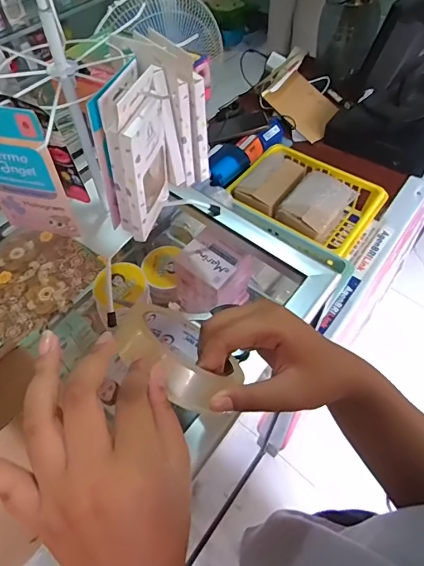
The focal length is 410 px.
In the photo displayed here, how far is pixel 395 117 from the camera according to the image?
0.875 metres

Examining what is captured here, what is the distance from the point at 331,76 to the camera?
1.009 m

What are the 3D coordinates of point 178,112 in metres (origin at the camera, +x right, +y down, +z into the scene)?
(-0.030, -0.154, 0.354)

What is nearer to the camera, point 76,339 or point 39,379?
point 39,379

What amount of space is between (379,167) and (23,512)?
2.860ft

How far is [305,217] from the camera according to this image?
694 millimetres

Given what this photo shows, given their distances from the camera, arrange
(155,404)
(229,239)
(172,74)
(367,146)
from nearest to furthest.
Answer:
1. (155,404)
2. (172,74)
3. (229,239)
4. (367,146)

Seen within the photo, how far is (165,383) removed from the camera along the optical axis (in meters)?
0.267

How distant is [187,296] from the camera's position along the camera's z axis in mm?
604

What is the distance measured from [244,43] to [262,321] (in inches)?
100.79

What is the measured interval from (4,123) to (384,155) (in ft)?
2.624

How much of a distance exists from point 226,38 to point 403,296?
6.477 ft

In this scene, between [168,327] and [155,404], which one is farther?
[168,327]

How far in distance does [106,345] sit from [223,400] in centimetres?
8.9

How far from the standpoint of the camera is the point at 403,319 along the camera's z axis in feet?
5.235

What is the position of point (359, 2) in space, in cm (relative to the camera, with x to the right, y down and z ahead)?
(34.4, -65.0, 88.2)

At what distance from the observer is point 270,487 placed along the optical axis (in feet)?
4.251

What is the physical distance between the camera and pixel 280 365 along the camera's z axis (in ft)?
0.964

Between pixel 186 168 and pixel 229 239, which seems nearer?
pixel 186 168

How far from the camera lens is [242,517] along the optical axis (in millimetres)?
1274

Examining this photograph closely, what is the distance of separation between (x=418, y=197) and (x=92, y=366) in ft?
2.639

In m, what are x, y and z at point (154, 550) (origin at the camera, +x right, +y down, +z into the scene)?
(-0.029, 0.132, 0.227)

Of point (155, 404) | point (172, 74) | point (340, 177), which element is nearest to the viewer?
point (155, 404)
